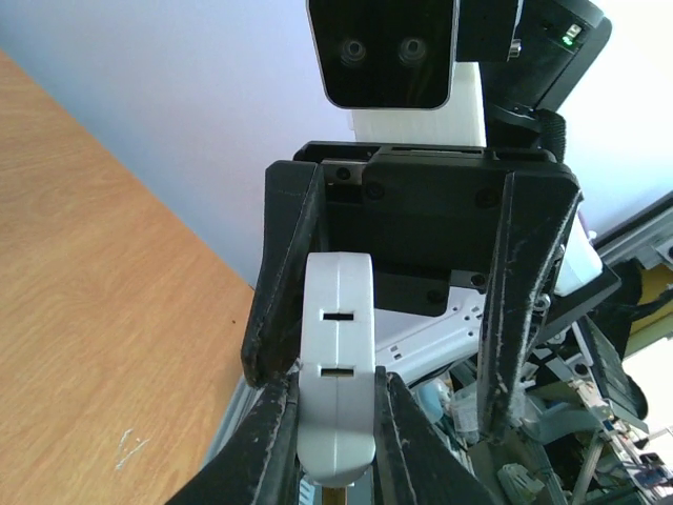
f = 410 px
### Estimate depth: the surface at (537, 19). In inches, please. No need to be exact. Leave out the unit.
7

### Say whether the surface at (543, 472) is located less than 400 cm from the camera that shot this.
Yes

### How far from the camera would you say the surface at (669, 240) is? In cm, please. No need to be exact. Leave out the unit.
66

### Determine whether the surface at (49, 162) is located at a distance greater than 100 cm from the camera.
No

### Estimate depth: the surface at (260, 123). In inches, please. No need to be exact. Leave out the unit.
27

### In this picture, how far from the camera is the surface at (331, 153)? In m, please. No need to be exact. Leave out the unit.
0.17

